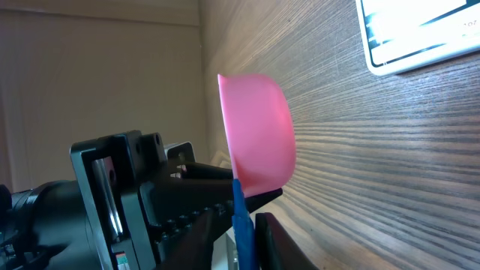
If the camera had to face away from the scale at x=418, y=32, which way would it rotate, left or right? Left
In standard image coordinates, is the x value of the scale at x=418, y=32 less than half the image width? No
